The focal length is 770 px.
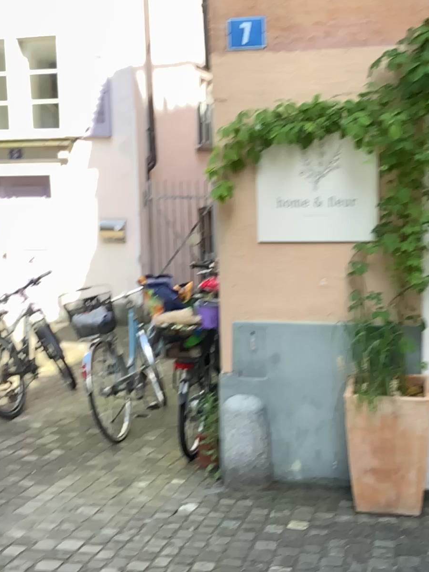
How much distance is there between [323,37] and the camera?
3.91m

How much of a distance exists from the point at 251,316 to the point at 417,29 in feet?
5.65

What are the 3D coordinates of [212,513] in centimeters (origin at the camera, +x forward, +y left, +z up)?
(388, 1, -114)

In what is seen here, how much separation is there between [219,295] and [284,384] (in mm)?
616

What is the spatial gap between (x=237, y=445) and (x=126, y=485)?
2.15 feet

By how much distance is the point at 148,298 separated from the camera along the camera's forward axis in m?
4.66

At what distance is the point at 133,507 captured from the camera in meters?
4.00

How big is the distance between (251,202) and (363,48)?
38.7 inches

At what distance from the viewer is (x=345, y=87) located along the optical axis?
3.94 meters

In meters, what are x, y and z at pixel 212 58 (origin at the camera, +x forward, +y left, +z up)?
(4.09, 0.01, 1.22)

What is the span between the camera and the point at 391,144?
12.6 ft

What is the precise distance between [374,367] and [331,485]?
0.92 meters

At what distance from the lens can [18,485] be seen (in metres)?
4.35

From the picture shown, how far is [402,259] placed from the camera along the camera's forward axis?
3.91 metres

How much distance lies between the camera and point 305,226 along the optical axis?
13.4 feet

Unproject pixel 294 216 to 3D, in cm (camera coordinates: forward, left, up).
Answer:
(409, -43, 37)

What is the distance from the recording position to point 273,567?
324 cm
